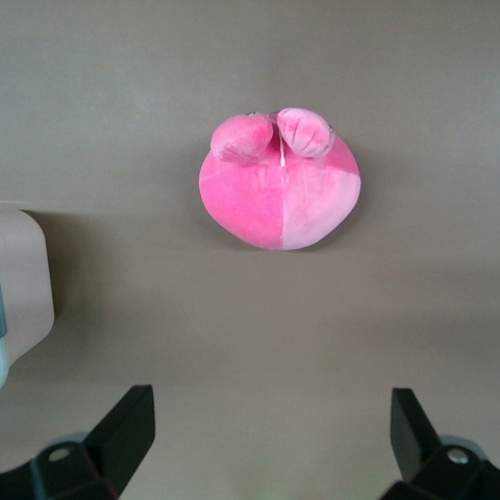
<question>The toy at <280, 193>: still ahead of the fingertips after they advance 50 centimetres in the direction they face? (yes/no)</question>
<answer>no</answer>
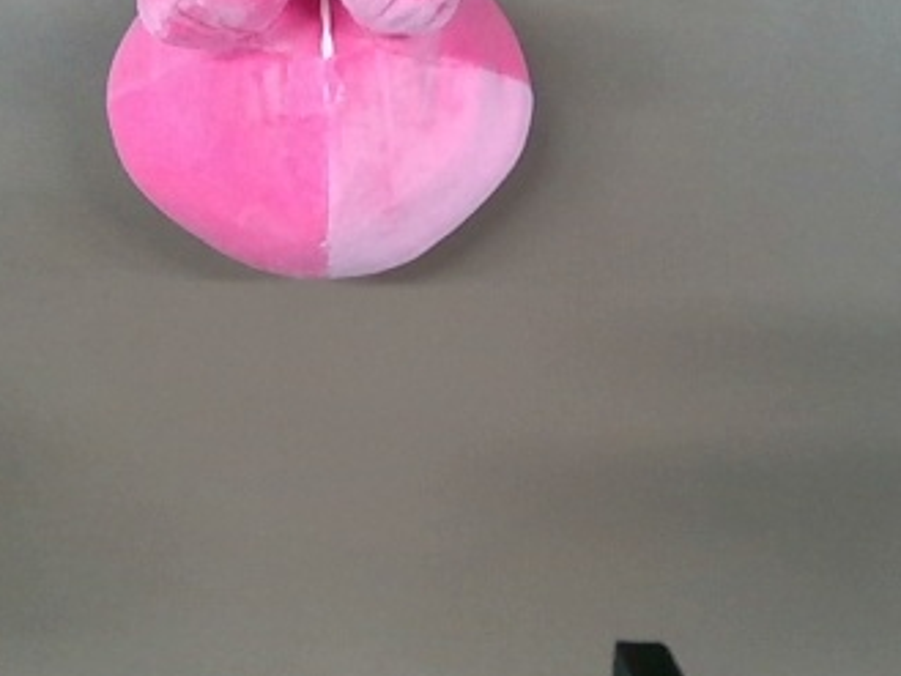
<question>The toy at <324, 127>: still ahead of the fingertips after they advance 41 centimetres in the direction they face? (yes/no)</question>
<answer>no</answer>
